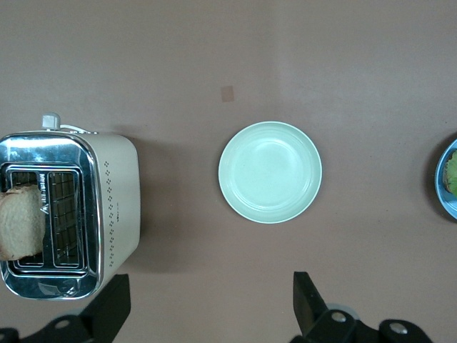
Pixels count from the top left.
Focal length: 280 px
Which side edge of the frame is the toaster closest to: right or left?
left

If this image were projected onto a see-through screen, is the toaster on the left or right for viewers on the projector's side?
left

